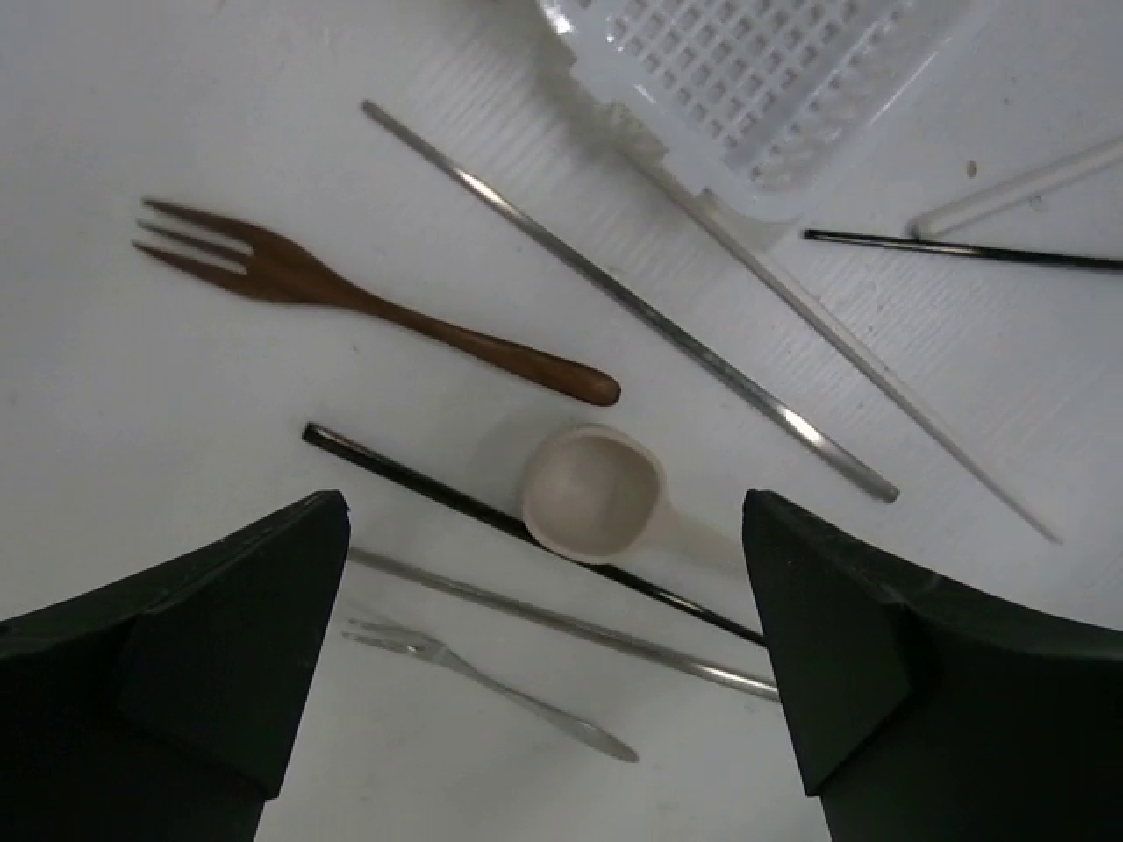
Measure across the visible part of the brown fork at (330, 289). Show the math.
True span ≈ 16.5 cm
Edge pixels: (150, 224), (619, 395)
Span in the image = √((619 − 150)² + (395 − 224)²) = 499 px
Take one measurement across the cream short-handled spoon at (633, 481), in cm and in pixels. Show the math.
True span ≈ 4.1 cm
Edge pixels: (631, 551), (635, 440)
Span in the image = √((635 − 631)² + (551 − 440)²) = 111 px
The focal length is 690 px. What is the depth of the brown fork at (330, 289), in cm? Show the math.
Depth = focal length × true span / span in the image = 690 × 16.5 / 499 = 22.8 cm
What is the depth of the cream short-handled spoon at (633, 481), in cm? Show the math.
Depth = focal length × true span / span in the image = 690 × 4.1 / 111 = 25.5 cm
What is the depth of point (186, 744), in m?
0.09
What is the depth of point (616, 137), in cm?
22.9
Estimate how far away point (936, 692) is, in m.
0.07
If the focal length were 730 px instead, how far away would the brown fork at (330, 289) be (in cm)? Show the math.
Depth = focal length × true span / span in the image = 730 × 16.5 / 499 = 24.1 cm
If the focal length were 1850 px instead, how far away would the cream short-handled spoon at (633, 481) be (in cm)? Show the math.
Depth = focal length × true span / span in the image = 1850 × 4.1 / 111 = 68.3 cm
